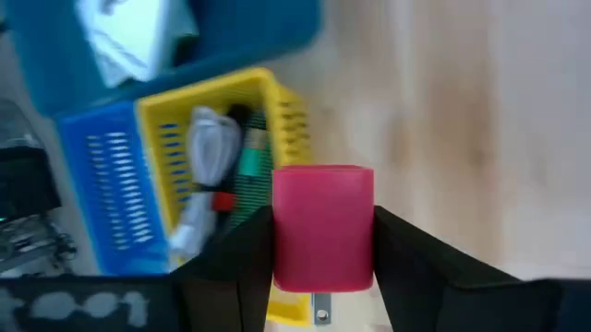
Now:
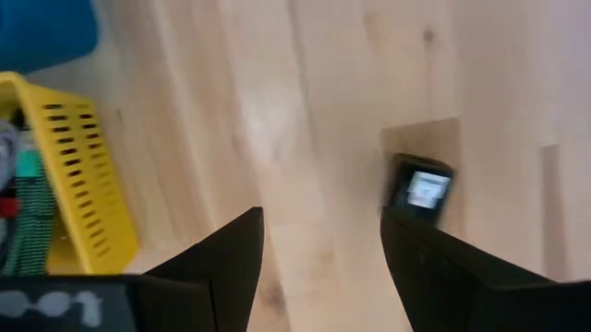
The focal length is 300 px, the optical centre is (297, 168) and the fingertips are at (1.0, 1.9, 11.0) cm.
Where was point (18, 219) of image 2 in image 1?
[231, 216]
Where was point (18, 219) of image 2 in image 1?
[230, 216]
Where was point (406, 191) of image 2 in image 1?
out of view
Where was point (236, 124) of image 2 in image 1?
[485, 134]
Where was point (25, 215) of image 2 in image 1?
[238, 213]
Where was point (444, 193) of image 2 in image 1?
out of view
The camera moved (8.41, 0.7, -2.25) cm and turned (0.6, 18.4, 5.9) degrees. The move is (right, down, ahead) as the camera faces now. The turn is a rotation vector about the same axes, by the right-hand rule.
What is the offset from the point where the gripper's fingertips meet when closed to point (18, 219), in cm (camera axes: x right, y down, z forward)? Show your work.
Match in image 1: (231, 216)
Lens distortion: small
Corrected for the turn = (231, 216) rotated by (-0.6, -18.4, -5.9) degrees = (125, 239)
Parallax in x = 125 − 18 = 107 px
Pixels from centre = 125 − 297 = -172 px
Depth = (focal length × move right − pixels from centre × move ahead) / parallax = (300 × 8.41 − (-172) × (-2.25)) / 107 = (2523 − 387) / 107 = 2136 / 107 = 20.0 cm
Right of the camera ≈ -18.8 cm
Down from the camera ≈ 3.4 cm
Offset = (right, down, depth) − fingertips = (-18.8, 3.4, 20.0) − (1.0, 1.9, 11.0) = (-19.8, 1.5, 9.0) cm
Between the fingers? no
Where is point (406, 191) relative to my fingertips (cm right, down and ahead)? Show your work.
Match in image 1: out of view, so can't triangulate
Estimated depth ≈ 16.6 cm
Right of the camera = (x − centre x) × depth / focal length = (406 − 297) × 16.6 / 300 = 6.0 cm
Down from the camera = (y − centre y) × depth / focal length = (191 − 168) × 16.6 / 300 = 1.3 cm
Offset = (right, down, depth) − fingertips = (6.0, 1.3, 16.6) − (1.0, 1.9, 11.0) = (5.0, -0.6, 5.6) cm
Between the fingers? no
